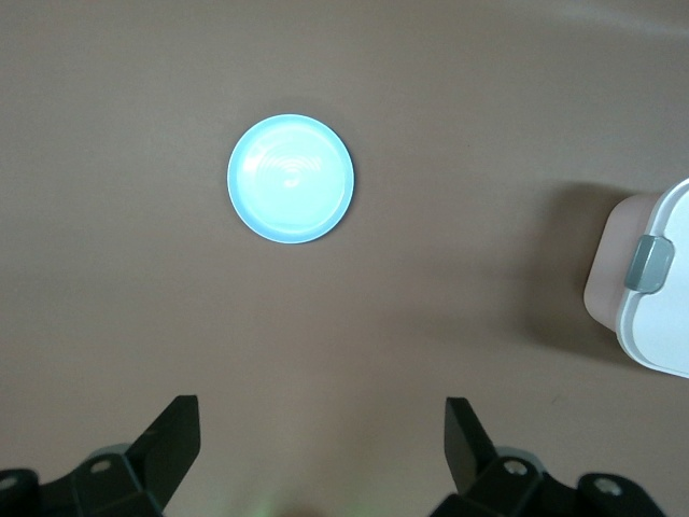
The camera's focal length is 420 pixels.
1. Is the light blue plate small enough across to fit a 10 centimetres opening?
No
